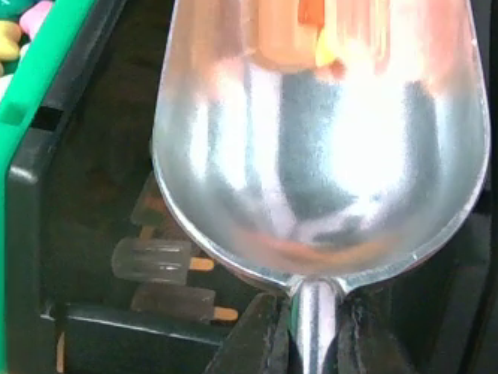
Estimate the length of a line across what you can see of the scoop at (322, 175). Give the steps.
True size: about 5.4 cm
Endpoints: (156, 175), (483, 175)
Size in the image = 483 - 156 = 327 px
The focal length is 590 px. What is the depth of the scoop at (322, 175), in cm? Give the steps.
Depth = focal length * true size / size in the image = 590 * 5.4 / 327 = 9.7 cm
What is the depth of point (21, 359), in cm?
16.2
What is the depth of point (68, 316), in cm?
15.7
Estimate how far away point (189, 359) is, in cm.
15.7
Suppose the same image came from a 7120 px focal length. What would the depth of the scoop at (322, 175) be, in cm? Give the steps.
Depth = focal length * true size / size in the image = 7120 * 5.4 / 327 = 117.6 cm
